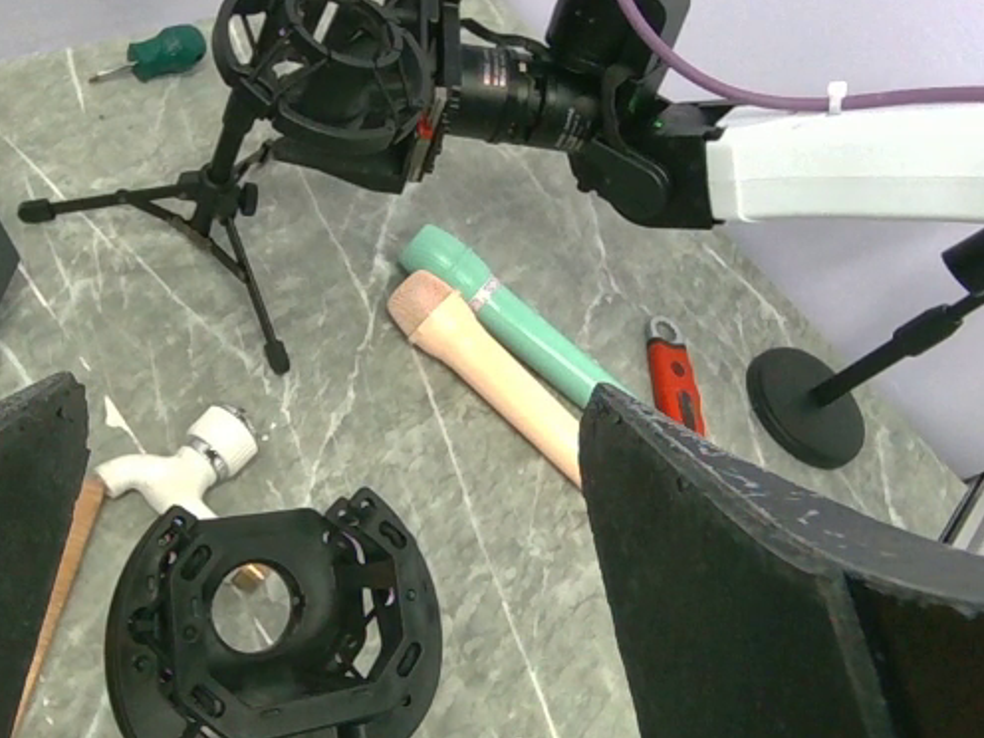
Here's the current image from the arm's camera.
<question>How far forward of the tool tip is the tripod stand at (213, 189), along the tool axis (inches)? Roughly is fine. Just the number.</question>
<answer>11</answer>
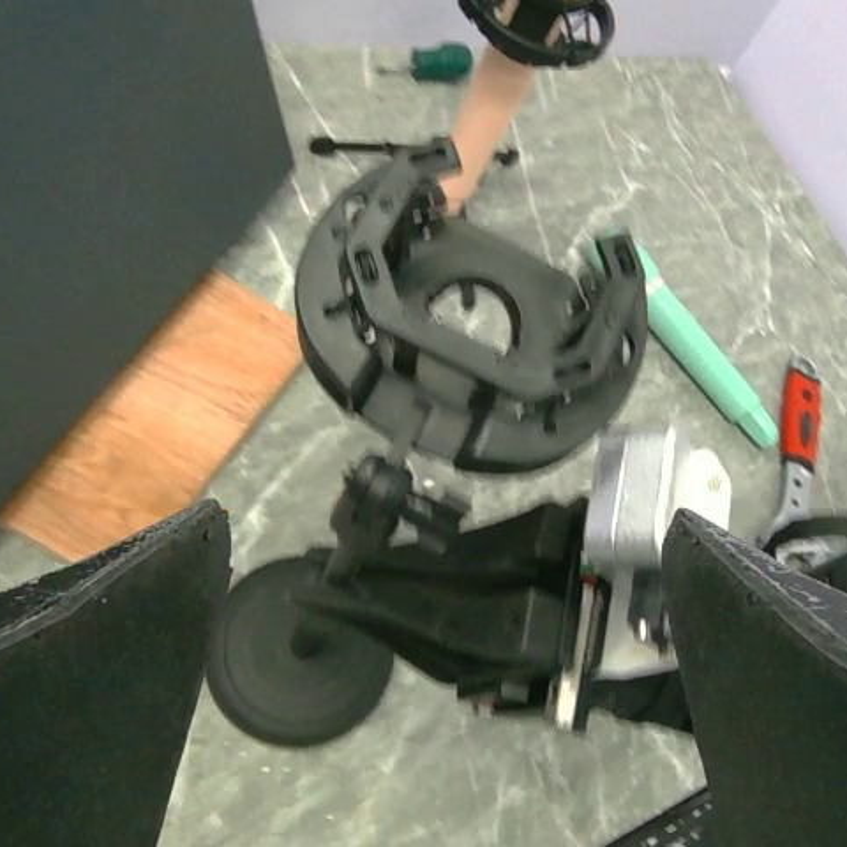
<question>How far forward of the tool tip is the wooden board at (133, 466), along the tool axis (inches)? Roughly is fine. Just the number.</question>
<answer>7</answer>
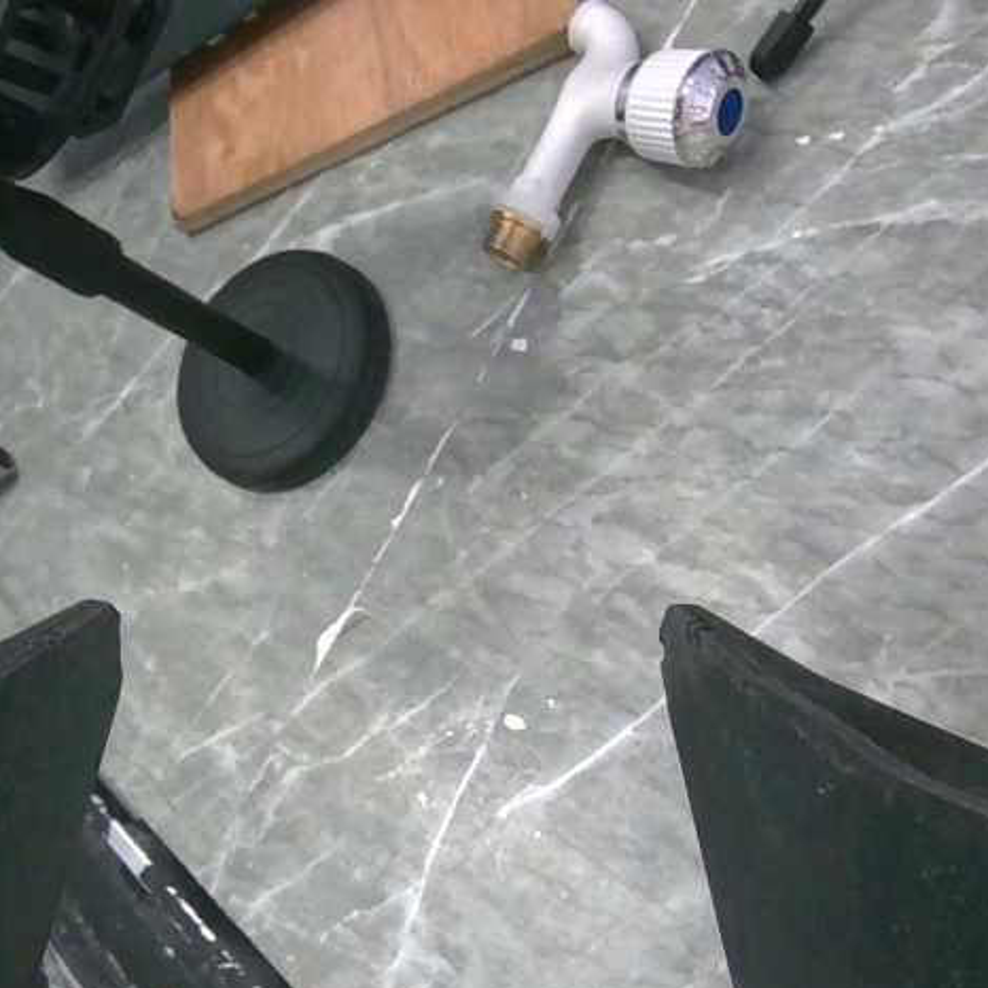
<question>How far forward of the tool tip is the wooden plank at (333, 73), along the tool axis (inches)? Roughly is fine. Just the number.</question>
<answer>14</answer>
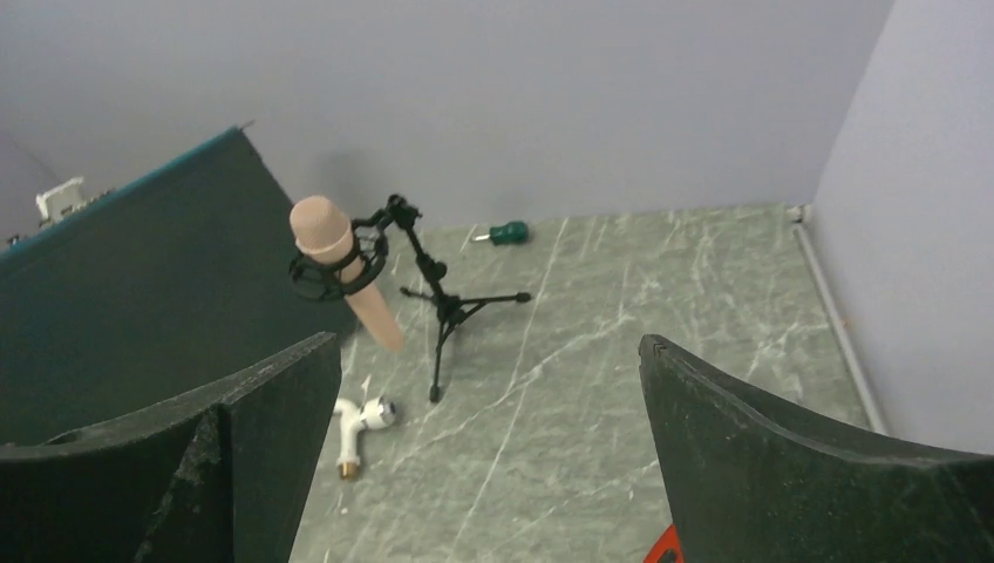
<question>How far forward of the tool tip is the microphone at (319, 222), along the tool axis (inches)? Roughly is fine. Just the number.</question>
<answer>9</answer>
